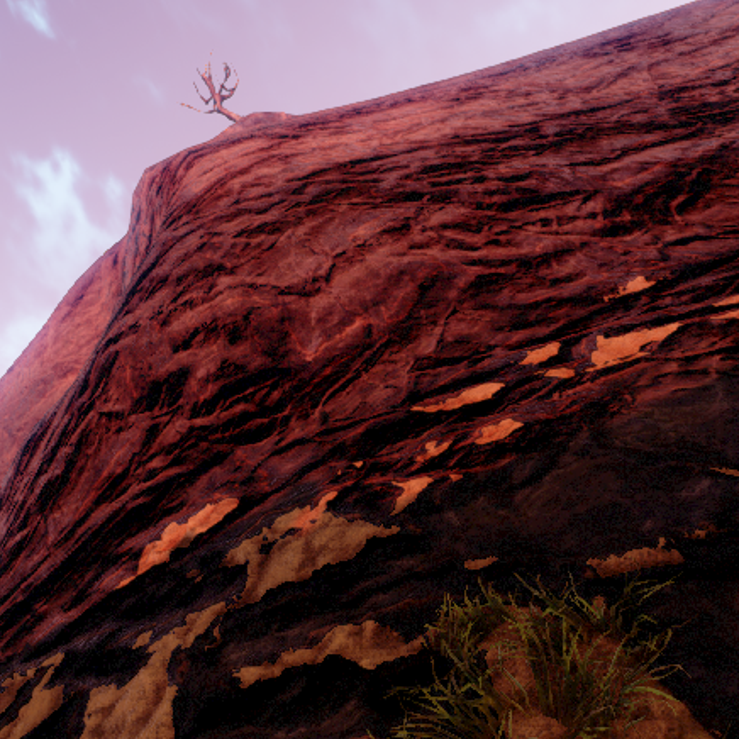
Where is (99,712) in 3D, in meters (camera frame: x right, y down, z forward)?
(-0.92, 1.16, 1.75)

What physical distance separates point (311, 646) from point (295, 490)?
1.12 meters

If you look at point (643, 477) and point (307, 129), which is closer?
point (643, 477)

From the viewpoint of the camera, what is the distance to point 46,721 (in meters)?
1.88

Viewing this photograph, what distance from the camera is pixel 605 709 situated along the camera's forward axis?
94 centimetres

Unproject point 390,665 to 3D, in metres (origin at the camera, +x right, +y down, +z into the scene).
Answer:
(0.05, 0.74, 1.31)

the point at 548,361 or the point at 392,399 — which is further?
the point at 392,399

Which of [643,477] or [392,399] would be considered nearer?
[643,477]

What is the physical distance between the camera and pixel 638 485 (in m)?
1.59

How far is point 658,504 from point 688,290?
199 cm

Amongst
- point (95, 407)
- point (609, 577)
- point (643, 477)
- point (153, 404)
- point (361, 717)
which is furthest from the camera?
point (95, 407)

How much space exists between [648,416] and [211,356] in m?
3.56

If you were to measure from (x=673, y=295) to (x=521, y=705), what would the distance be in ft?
8.66

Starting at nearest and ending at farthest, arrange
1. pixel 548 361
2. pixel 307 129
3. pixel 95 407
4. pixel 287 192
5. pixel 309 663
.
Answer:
pixel 309 663 < pixel 548 361 < pixel 95 407 < pixel 287 192 < pixel 307 129

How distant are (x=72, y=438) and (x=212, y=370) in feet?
6.03

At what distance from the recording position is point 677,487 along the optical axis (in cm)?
152

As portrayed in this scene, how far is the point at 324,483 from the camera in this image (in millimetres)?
2530

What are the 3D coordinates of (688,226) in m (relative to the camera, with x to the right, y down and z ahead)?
(2.27, -1.01, 4.01)

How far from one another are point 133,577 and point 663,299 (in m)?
3.20

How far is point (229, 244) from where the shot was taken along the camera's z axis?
578 cm

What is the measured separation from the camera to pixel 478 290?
13.5 feet

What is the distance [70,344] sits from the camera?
588 inches

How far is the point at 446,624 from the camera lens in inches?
51.7
